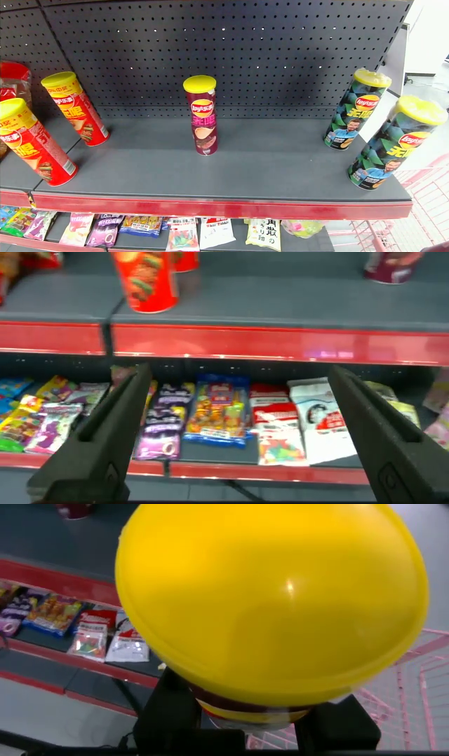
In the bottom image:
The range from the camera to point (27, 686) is 115 cm.
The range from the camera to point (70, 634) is 77 cm.
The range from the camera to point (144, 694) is 107 cm.
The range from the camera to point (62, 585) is 37 cm.
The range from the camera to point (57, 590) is 38 cm.
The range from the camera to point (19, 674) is 111 cm.
